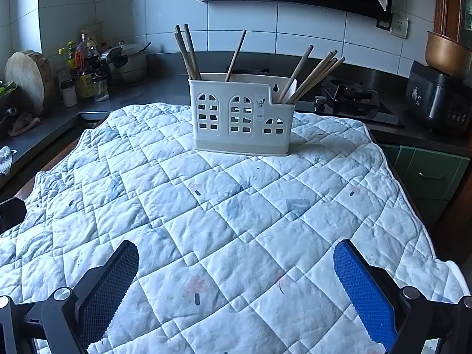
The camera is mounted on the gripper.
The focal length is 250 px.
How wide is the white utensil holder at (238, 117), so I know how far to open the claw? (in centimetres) 18.7
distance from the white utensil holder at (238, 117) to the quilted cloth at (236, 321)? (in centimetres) 33.5
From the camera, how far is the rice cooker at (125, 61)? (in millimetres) 933
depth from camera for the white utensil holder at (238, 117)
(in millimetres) 439
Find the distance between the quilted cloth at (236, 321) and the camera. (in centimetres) 21.6
